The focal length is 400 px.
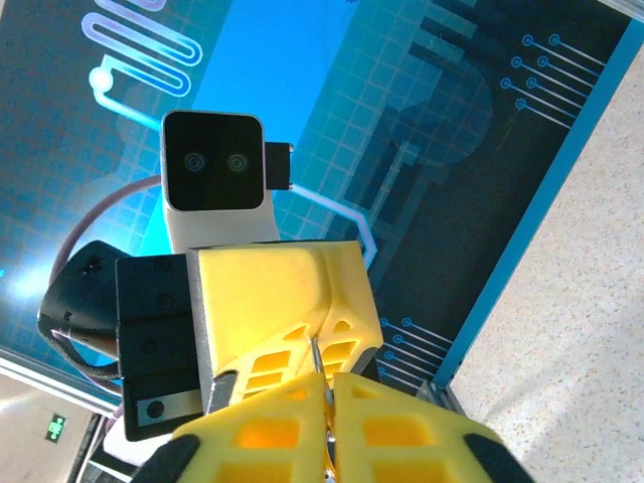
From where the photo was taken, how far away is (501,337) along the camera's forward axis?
1.905 ft

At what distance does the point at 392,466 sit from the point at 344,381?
0.026 metres

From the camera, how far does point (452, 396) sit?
2.106ft

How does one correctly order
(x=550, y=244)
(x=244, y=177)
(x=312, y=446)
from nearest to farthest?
(x=312, y=446) < (x=244, y=177) < (x=550, y=244)

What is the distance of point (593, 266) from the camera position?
468 mm

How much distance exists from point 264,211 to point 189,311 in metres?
0.054

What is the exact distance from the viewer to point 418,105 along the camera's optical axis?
664 millimetres

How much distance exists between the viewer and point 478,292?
72.2 centimetres

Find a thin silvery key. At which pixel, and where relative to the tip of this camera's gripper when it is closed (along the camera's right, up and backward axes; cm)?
(318, 358), offset (-0.3, 0.5, -0.8)

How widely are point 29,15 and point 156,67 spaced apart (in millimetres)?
219

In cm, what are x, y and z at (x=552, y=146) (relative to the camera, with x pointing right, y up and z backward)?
(39.5, 17.1, -67.2)

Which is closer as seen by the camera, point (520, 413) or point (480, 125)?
point (520, 413)

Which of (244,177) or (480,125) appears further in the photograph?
(480,125)

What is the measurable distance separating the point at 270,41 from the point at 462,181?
1.319 feet

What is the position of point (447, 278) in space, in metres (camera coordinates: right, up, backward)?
(0.225, -0.059, -0.717)

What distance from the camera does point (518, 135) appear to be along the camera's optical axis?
0.670 m

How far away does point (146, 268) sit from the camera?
0.491 ft

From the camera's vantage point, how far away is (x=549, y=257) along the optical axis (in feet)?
1.822
